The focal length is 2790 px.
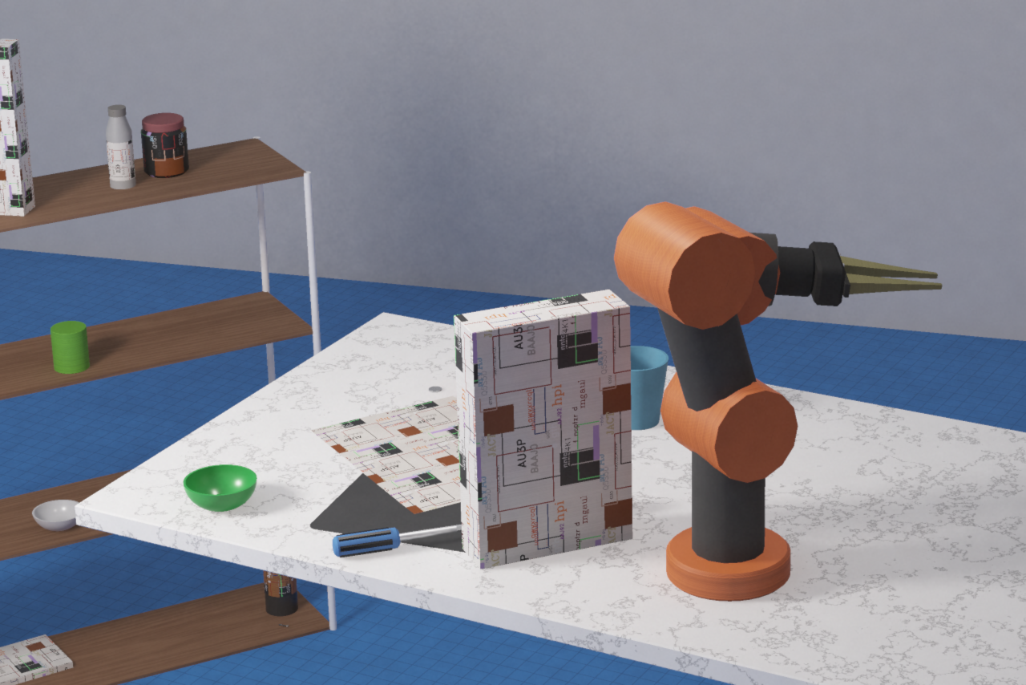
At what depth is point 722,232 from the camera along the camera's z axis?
3.00 meters

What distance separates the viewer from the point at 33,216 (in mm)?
4612

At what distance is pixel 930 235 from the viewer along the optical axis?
6.29 metres

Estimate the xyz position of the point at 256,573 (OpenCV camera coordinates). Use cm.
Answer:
(-48.9, 44.0, 533.6)

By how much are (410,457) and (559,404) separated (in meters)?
0.39

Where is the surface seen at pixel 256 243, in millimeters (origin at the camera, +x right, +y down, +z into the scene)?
(-628, -242, 6827)

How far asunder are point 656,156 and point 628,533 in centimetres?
318.5

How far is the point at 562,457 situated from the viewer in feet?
10.62

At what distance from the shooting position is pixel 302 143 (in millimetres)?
6687

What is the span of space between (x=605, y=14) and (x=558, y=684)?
196.3 centimetres

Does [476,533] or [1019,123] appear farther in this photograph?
[1019,123]

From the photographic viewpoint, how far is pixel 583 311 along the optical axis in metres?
3.19

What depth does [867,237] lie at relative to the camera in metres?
6.33

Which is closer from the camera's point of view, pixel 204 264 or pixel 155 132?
pixel 155 132

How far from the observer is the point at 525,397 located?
3.19 meters

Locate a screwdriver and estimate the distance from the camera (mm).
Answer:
(381, 540), 3287 mm

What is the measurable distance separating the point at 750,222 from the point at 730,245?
3426 millimetres

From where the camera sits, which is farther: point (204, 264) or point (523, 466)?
point (204, 264)
